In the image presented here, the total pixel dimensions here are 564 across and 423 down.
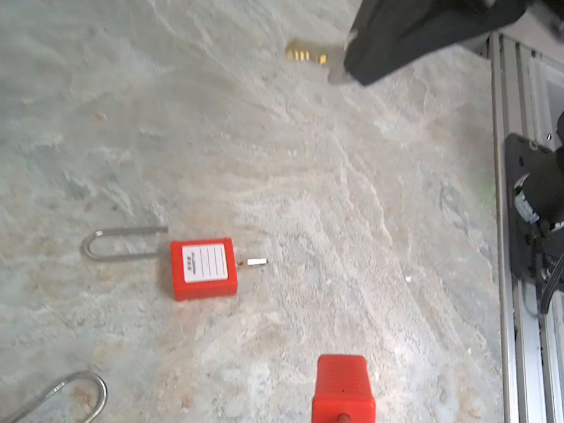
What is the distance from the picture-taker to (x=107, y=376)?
0.263 m

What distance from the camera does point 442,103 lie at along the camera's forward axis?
49.4cm

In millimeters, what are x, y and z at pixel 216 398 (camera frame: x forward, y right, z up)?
(266, -46, -124)

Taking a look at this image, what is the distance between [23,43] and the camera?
400 millimetres

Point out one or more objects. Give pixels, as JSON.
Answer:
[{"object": "red padlock", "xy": [342, 390]}]

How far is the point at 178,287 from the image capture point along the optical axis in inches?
11.21

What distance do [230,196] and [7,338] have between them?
183mm

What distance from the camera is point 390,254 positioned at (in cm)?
35.8

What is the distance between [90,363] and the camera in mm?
267

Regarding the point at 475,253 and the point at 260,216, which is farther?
the point at 475,253

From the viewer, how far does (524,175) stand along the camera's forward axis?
1.395 ft

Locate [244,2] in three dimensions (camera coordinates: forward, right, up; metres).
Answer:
(0.504, -0.039, 0.224)

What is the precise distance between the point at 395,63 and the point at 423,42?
0.015 m

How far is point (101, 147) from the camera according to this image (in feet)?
1.179

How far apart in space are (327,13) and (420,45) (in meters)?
0.384

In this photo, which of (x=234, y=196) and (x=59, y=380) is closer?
(x=59, y=380)

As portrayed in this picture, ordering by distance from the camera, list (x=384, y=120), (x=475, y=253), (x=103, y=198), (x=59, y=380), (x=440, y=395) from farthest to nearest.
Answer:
(x=384, y=120) → (x=475, y=253) → (x=103, y=198) → (x=440, y=395) → (x=59, y=380)

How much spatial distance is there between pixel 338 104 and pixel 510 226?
23.3 centimetres
